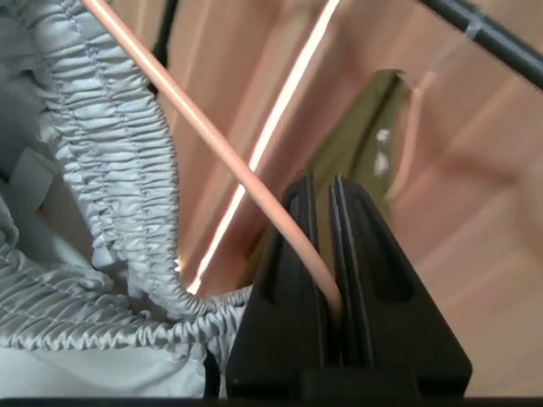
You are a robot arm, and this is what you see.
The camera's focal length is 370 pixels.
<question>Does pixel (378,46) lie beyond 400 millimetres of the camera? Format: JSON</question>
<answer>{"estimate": true}</answer>
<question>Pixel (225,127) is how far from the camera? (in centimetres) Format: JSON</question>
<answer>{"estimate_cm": 82.4}</answer>
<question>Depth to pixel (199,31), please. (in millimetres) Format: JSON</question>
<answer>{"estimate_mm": 719}</answer>
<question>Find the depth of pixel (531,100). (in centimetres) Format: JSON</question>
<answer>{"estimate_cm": 46.3}</answer>
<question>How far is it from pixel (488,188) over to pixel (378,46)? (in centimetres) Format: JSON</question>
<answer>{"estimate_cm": 27.5}</answer>
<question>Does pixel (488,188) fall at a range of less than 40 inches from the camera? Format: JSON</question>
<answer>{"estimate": true}</answer>
